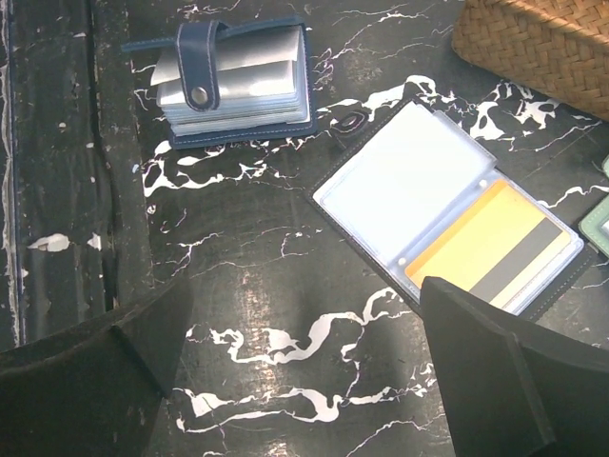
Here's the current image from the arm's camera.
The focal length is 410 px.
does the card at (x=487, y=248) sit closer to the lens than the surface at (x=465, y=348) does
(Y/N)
N
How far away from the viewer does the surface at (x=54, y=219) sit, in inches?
11.9 in
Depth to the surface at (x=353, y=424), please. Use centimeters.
24.9 cm
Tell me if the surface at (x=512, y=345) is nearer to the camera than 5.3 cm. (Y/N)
N
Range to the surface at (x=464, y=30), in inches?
10.2 in
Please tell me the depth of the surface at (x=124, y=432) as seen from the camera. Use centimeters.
9.5 cm
